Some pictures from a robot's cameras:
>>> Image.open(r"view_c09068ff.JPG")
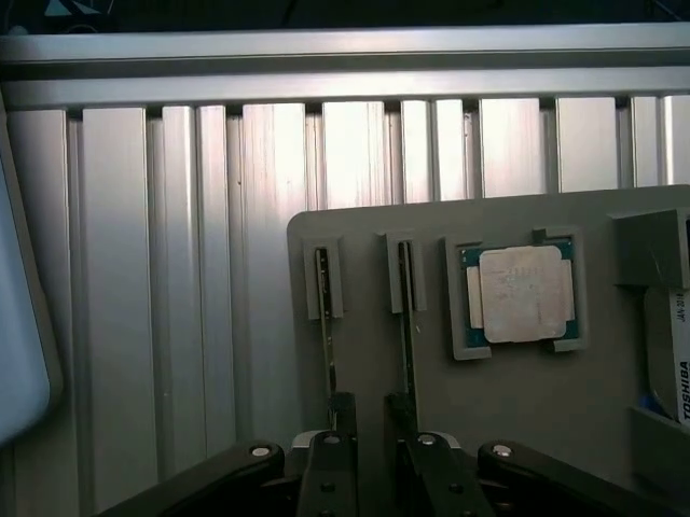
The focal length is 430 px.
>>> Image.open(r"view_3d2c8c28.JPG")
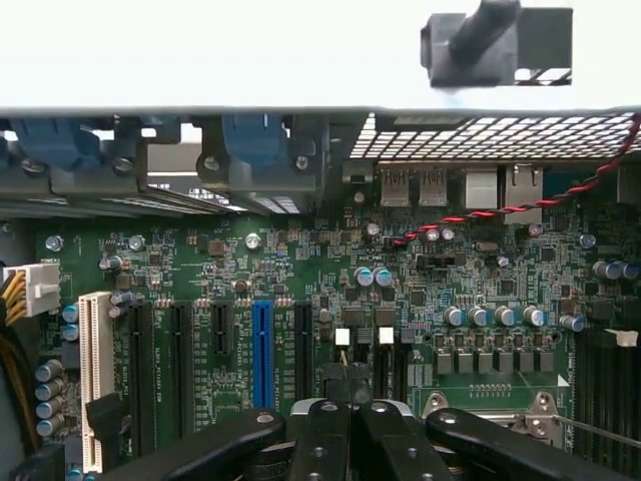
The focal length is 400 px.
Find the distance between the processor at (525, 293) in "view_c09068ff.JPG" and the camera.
about 19.3 cm
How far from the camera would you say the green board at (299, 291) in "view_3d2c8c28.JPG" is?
about 20.1 cm
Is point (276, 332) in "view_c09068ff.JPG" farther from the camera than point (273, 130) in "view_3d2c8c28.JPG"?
yes
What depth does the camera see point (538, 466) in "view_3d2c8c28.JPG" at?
about 7.7 cm
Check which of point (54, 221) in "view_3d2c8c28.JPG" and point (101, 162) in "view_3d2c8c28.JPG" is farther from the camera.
point (54, 221) in "view_3d2c8c28.JPG"
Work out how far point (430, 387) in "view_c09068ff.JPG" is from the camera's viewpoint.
about 20.5 cm
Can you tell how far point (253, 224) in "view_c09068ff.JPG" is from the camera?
about 21.4 cm
